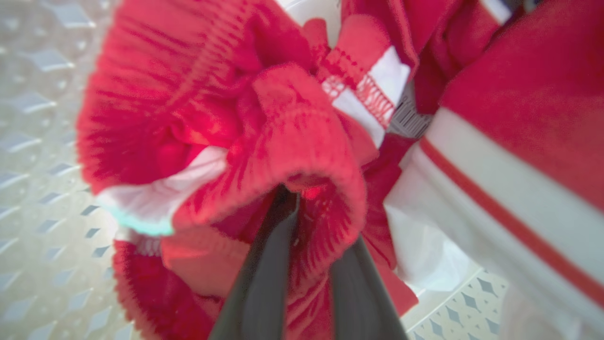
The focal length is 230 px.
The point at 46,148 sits 11.9 cm from the camera.
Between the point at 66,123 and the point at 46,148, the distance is 2.1 cm.
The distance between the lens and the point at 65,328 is 15.5 cm.
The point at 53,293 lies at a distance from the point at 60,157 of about 10.4 cm.
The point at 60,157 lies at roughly 12.2 cm from the camera.
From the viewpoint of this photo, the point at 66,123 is 11.7 cm away.
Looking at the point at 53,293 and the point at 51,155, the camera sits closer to the point at 51,155.
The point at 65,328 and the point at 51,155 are 13.6 cm apart.
